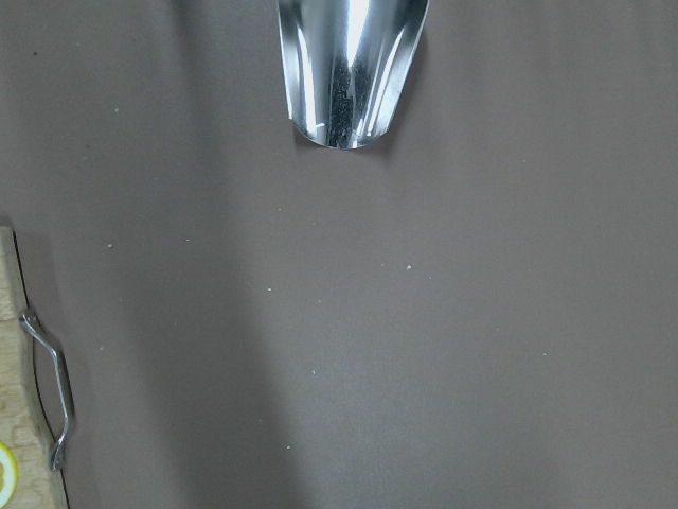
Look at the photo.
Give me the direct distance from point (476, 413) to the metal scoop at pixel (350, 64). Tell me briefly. I get 10.4 in.
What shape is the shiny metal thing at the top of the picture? It is curved like a trough and narrows to a rounded tip.
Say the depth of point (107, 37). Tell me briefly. Point (107, 37) sits about 13.3 in away.
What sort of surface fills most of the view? A plain greyish-brown surface with small specks
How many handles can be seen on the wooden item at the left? One handle
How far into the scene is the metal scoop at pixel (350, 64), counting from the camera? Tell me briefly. It's about 12.6 in away.
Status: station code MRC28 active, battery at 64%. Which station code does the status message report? The station code is MRC28.
